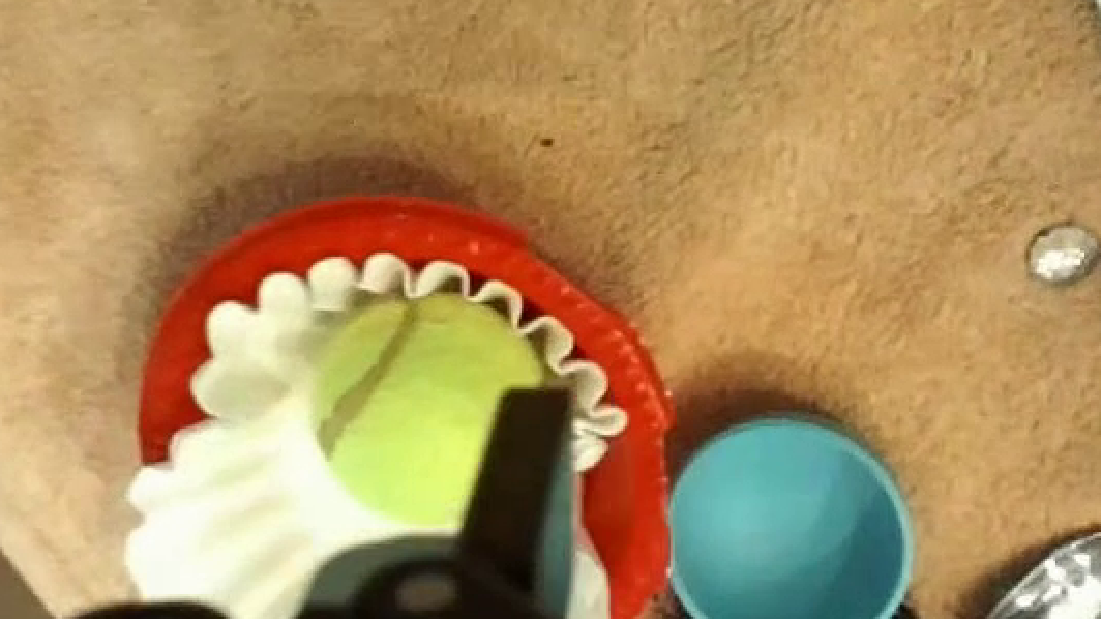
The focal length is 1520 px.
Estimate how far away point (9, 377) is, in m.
0.466
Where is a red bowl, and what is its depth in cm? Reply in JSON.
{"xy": [369, 224], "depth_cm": 37.7}
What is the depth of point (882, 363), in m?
0.425
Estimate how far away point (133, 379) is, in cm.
46.2
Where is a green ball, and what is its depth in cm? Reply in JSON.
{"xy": [423, 359], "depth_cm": 38.3}
